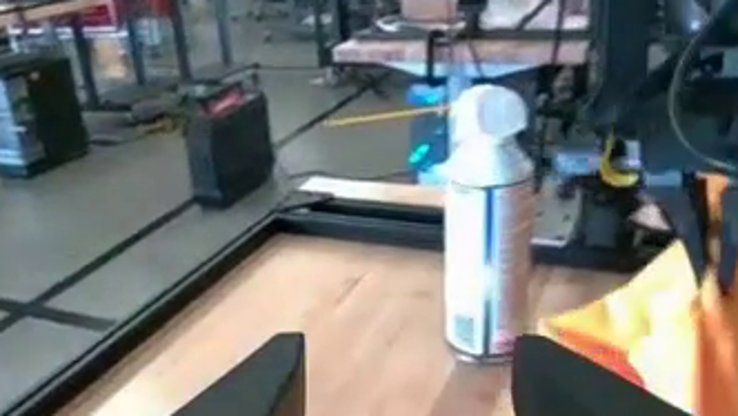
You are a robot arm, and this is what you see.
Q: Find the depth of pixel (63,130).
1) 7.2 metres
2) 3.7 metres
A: 2)
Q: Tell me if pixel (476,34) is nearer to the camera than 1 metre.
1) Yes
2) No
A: 2)
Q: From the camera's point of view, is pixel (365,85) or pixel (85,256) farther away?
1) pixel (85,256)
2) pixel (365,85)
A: 2)
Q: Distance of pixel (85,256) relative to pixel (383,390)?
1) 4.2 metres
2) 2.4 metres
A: 2)
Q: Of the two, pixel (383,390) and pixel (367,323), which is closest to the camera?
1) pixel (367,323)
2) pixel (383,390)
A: 2)
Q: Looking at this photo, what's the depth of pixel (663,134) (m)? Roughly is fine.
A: 0.4 metres
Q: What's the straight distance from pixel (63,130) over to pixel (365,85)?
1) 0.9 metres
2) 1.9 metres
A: 2)
